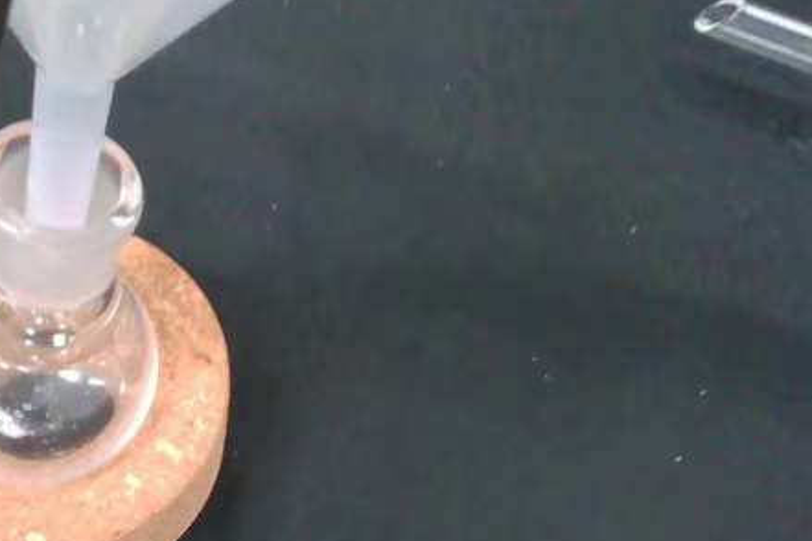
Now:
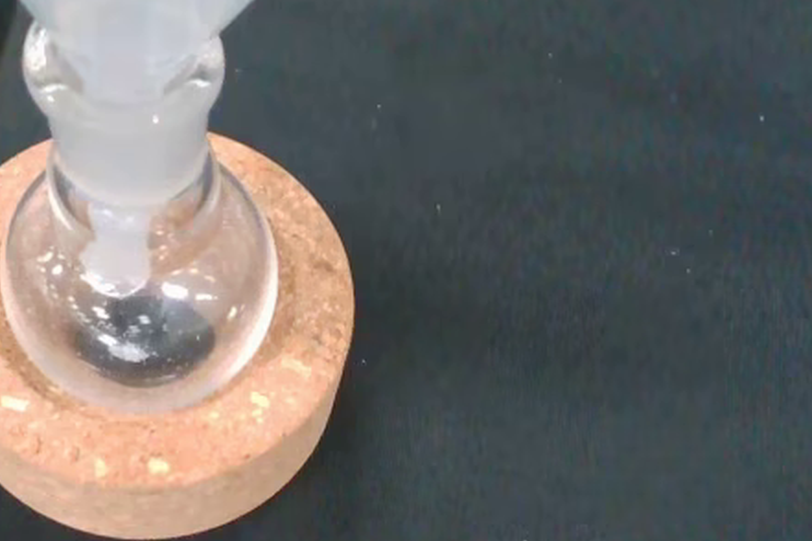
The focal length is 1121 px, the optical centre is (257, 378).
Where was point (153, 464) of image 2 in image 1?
[31, 538]
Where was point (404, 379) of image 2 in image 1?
[279, 459]
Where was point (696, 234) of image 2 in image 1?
[557, 334]
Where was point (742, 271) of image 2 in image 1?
[595, 370]
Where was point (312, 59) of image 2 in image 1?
[220, 156]
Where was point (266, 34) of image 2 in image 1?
[180, 130]
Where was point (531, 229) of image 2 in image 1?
[407, 323]
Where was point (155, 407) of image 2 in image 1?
[38, 484]
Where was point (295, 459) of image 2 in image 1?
[169, 531]
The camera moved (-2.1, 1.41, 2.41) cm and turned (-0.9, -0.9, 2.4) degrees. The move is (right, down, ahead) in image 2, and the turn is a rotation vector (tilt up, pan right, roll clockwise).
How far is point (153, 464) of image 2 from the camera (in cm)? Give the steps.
Match in image 1: (31, 538)
Lens distortion: small
Corrected for the turn = (31, 538) rotated by (0.9, 0.9, -2.4) degrees = (56, 529)
Parallax in x = 56 - 153 = -97 px
Pixels from centre = 56 - 257 = -201 px
Depth = (focal length * move right - pixels from centre * move ahead) / parallax = (1121 * (-2.1) - (-201) * 2.41) / (-97) = (-2354.1 - (-484.41)) / (-97) = -1869.69 / (-97) = 19.3 cm
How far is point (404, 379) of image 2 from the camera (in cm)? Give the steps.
Match in image 1: (279, 459)
Lens distortion: small
Corrected for the turn = (279, 459) rotated by (0.9, 0.9, -2.4) degrees = (300, 440)
Parallax in x = 300 - 404 = -104 px
Pixels from centre = 300 - 257 = 43 px
Depth = (focal length * move right - pixels from centre * move ahead) / parallax = (1121 * (-2.1) - 43 * 2.41) / (-104) = (-2354.1 - 103.63) / (-104) = -2457.73 / (-104) = 23.6 cm
